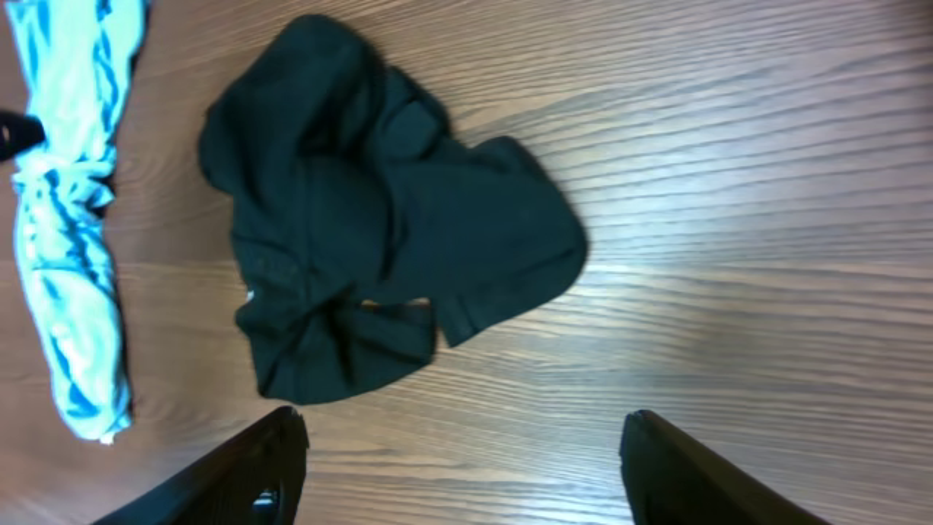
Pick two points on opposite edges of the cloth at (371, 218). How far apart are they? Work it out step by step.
Physical size: about 29.8 cm
Opposite edges: (277, 38), (435, 338)
Size in the image = sqrt((435 - 277)^2 + (338 - 38)^2) = 339 px
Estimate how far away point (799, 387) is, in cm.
28.5
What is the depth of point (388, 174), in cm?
37.8
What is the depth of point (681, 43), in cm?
30.3
